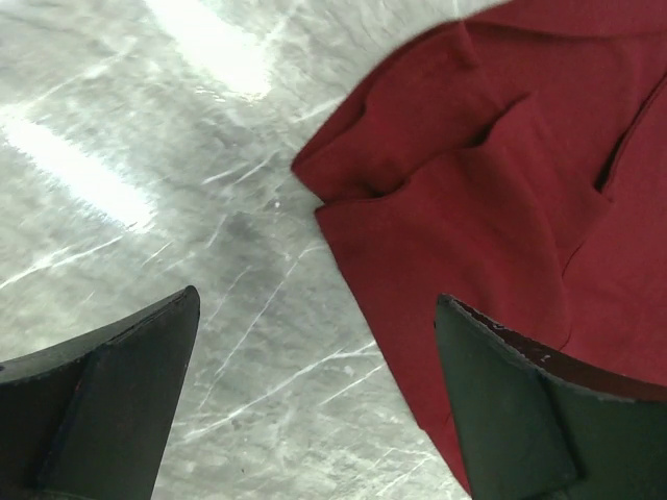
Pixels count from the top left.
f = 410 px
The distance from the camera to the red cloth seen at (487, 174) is 9 inches.
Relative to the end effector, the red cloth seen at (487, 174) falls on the right.
